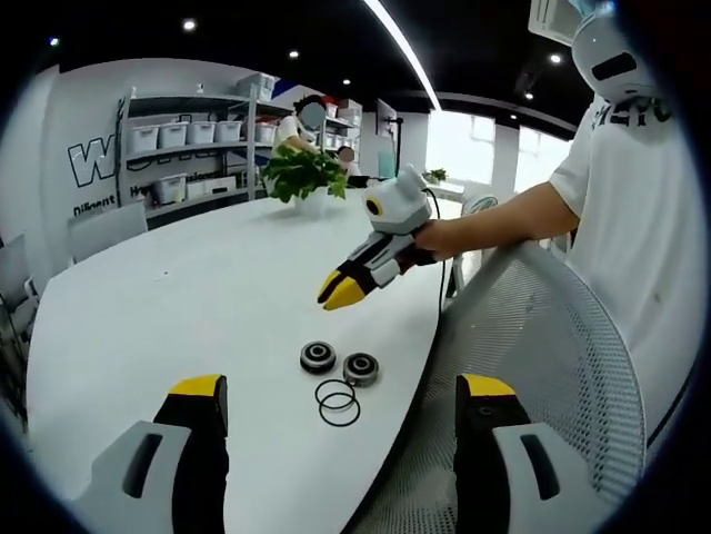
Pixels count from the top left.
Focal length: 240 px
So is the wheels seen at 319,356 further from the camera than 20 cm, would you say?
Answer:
Yep.
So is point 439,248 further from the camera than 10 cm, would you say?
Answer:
Yep.
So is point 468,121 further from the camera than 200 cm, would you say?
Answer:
Yep.
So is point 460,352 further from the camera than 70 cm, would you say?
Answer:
Nope.
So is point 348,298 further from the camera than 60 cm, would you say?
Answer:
Nope.
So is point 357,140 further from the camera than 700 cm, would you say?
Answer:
Nope.
